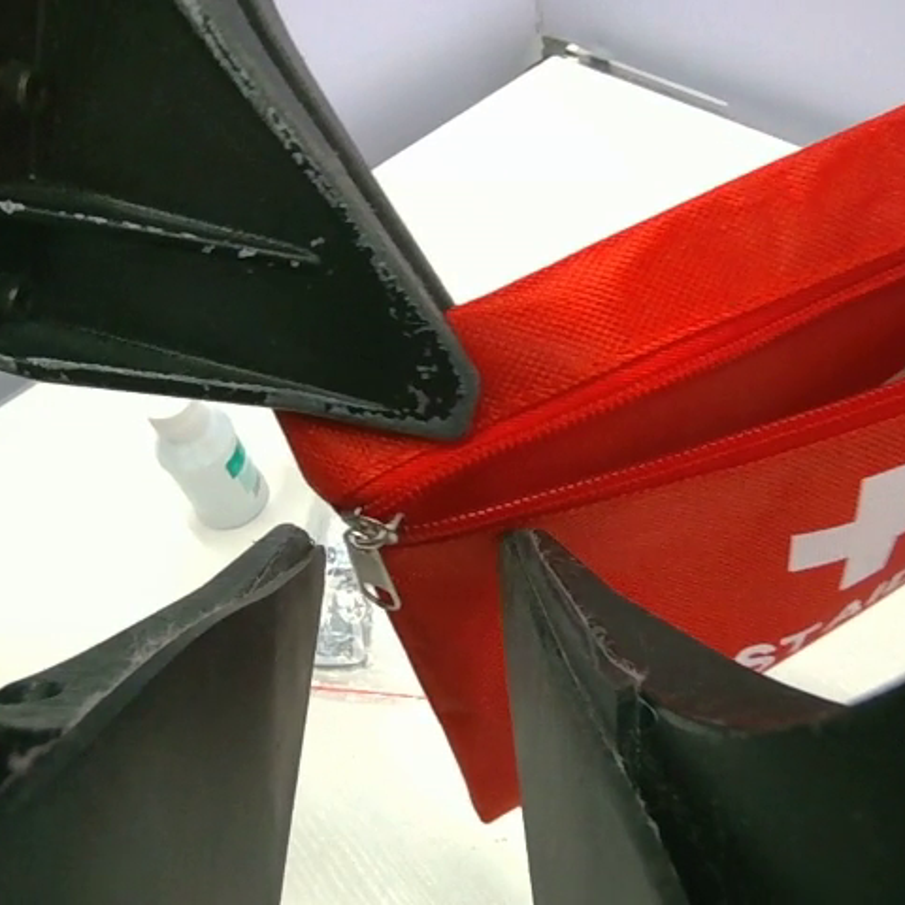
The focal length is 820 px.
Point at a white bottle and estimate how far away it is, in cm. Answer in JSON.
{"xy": [202, 457], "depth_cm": 43.8}
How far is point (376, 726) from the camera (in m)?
0.398
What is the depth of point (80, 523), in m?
0.509
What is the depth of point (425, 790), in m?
0.375
